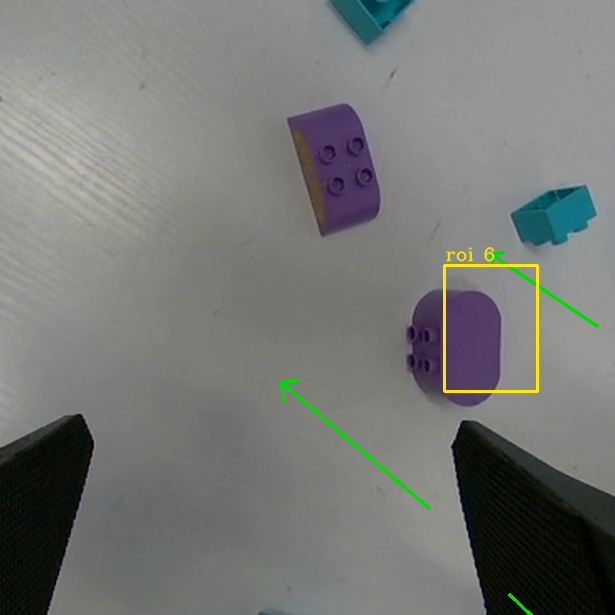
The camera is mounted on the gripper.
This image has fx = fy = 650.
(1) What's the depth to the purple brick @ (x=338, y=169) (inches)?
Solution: ~12.6 inches
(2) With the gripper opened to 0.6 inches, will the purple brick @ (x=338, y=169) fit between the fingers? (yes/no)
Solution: no
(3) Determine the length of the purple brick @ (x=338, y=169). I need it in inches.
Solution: ~2.4 inches
